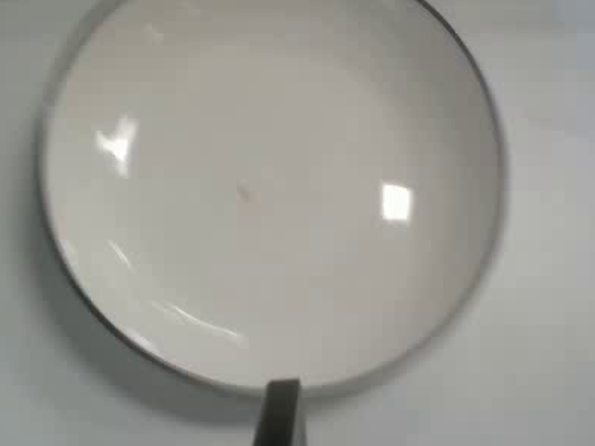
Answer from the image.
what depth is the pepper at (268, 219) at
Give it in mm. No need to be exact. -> No pepper in view, so I can't say.
Depth of the point at (413, 91) from the viewer, in mm? No need to be exact. -> About 400 millimeters from the camera.
Where in the image can you see a plate? -> (272, 164)
